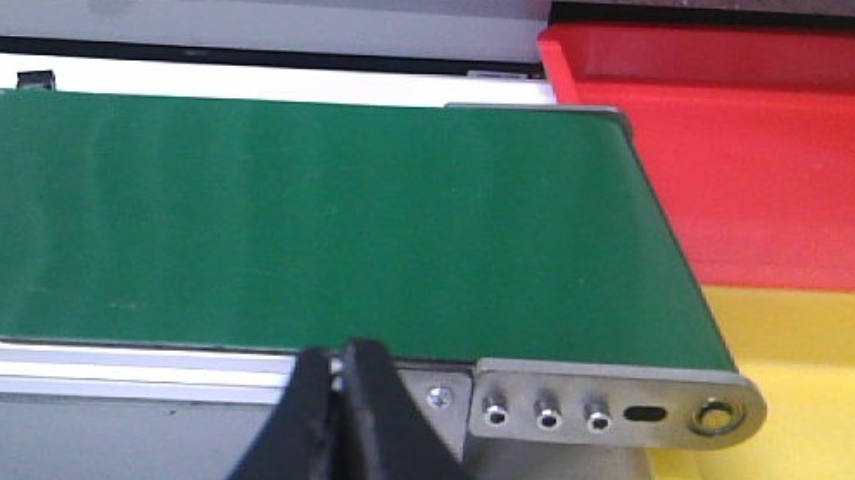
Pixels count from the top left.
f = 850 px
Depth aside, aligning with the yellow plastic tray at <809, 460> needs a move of 0.16 metres to the right and 0.13 metres down.
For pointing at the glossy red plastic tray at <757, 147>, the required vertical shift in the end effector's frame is down.
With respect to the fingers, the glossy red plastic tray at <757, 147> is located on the right.
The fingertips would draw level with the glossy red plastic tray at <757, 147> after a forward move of 0.35 metres.
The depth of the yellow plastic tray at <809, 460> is 0.30 metres.
